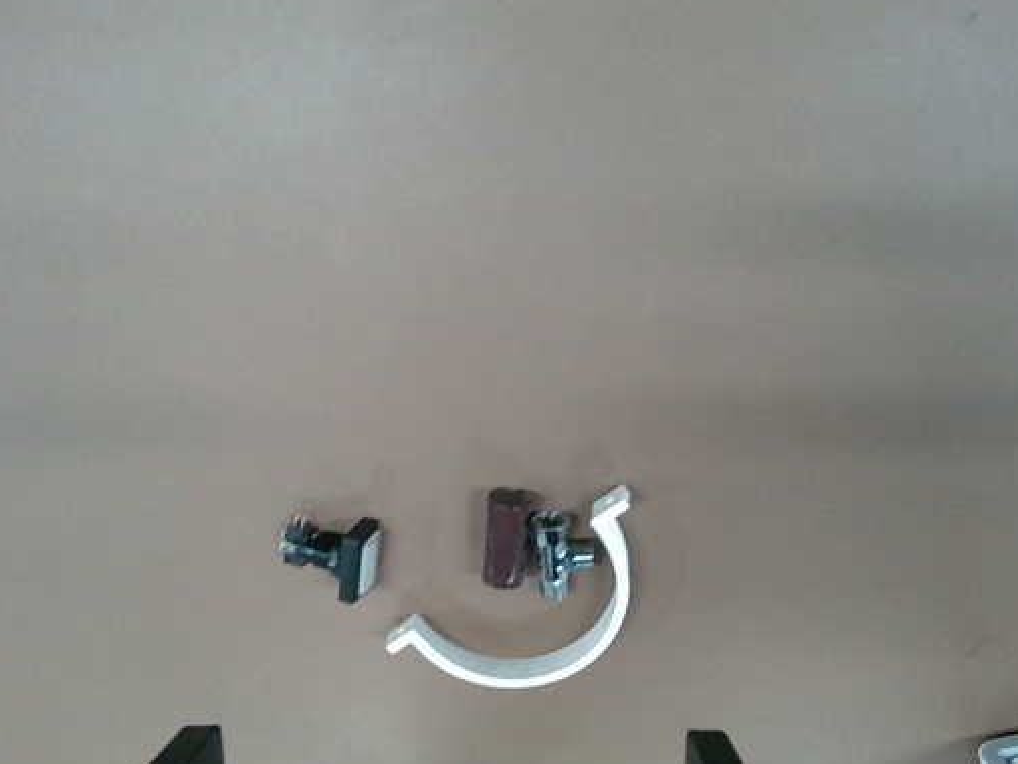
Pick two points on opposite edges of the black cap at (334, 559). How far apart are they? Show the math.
Physical size ≈ 6.4 cm
Endpoints: (283, 558), (378, 561)
Size in pixels = √((378 − 283)² + (561 − 558)²) = 95 px
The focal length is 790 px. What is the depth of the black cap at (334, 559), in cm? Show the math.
Depth = focal length × physical size ÷ size in pixels = 790 × 6.4 ÷ 95 = 53.2 cm
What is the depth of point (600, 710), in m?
0.577
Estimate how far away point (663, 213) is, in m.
0.438
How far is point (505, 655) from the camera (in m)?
0.564
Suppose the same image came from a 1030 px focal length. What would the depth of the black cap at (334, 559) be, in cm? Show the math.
Depth = focal length × physical size ÷ size in pixels = 1030 × 6.4 ÷ 95 = 69.4 cm
